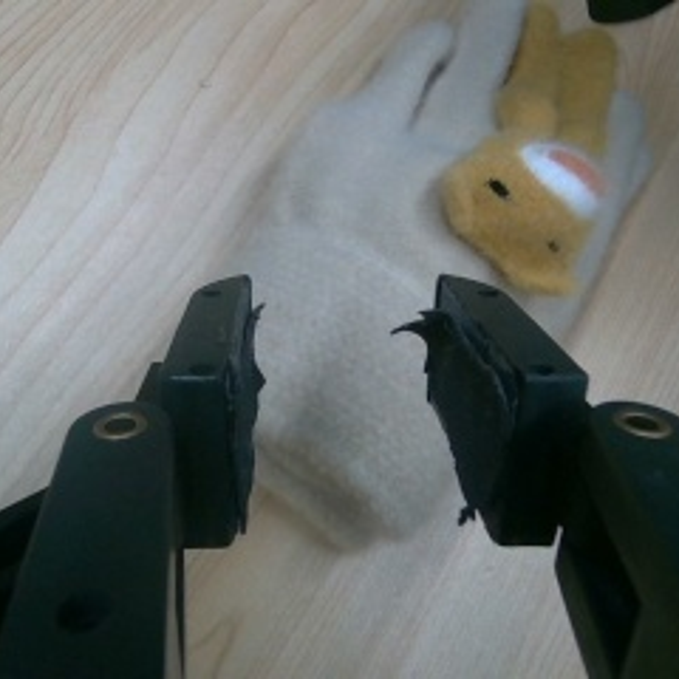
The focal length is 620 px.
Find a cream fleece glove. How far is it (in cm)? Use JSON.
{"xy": [349, 247], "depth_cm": 15.4}
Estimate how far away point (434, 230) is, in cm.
15.5
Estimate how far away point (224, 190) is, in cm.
20.0
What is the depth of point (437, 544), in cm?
16.9
